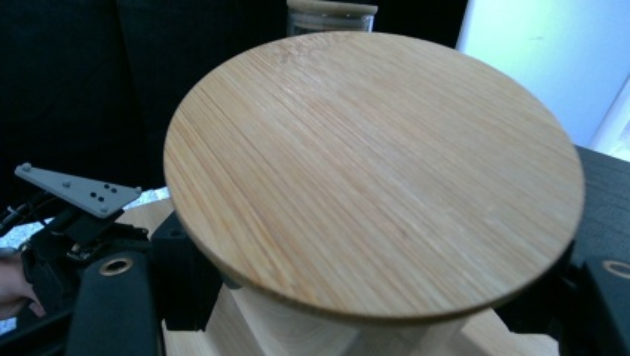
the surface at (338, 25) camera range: 0.23 meters.
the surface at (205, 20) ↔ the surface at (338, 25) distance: 1.07 meters.
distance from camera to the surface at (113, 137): 1.11 meters.
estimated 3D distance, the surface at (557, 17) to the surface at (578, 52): 0.17 meters.
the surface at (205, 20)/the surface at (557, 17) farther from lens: The surface at (557, 17).
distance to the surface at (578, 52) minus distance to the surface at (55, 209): 1.06 meters.
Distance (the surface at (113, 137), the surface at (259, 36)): 0.65 meters.
